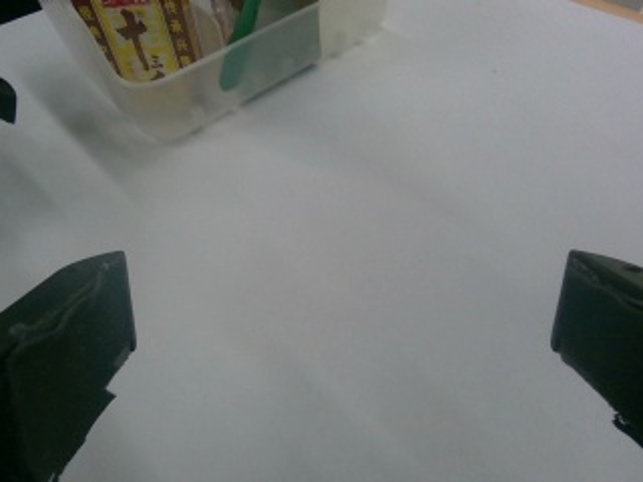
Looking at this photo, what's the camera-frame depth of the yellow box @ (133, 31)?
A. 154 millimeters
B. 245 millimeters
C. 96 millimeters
B
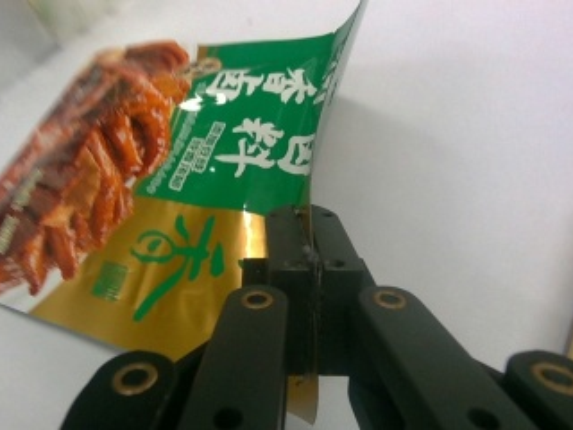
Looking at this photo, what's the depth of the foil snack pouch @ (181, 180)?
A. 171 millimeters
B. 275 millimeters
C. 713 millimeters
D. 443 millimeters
A
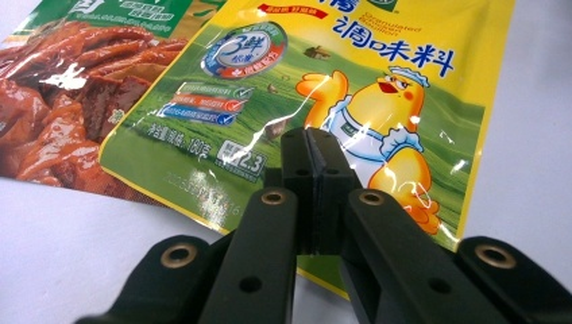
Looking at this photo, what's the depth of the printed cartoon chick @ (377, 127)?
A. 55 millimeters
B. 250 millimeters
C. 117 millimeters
C
